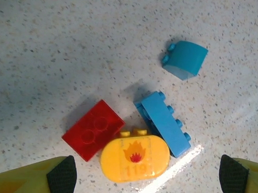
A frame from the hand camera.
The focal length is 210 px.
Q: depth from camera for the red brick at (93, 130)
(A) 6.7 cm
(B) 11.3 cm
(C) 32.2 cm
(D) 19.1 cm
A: D
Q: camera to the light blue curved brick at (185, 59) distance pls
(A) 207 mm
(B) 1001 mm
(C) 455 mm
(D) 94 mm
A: A
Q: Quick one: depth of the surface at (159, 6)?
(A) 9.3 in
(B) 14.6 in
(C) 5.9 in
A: A
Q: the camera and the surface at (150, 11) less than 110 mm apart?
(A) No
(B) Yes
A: A
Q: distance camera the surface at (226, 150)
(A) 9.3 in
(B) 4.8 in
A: A
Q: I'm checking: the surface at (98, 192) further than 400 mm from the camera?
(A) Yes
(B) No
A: B
